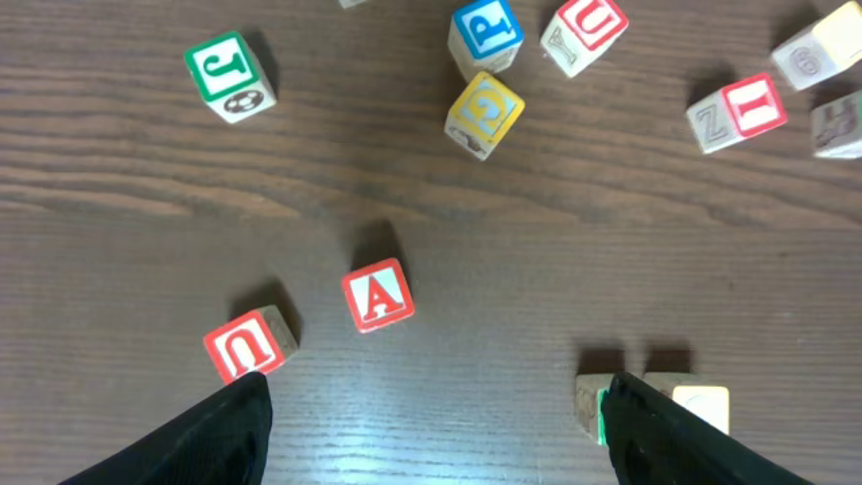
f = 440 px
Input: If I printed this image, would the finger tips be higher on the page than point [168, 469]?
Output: yes
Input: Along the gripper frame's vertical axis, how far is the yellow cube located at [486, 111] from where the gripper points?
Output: 3.4 centimeters up
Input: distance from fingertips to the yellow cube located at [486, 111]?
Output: 16.7 centimeters
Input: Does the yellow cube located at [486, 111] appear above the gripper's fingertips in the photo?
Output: yes
